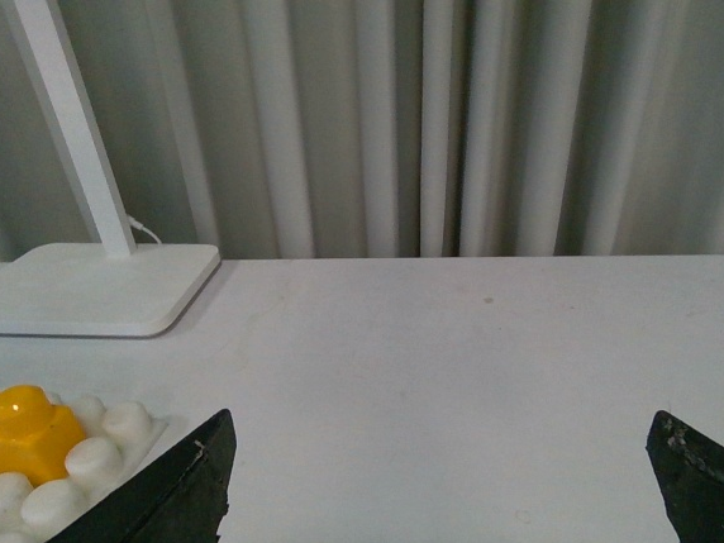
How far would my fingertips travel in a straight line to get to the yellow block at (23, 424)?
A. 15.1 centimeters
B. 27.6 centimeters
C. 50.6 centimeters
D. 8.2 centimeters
B.
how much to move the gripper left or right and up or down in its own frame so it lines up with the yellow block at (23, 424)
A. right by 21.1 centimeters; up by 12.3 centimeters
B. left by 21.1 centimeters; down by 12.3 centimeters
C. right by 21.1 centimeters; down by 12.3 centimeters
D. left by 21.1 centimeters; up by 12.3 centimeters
B.
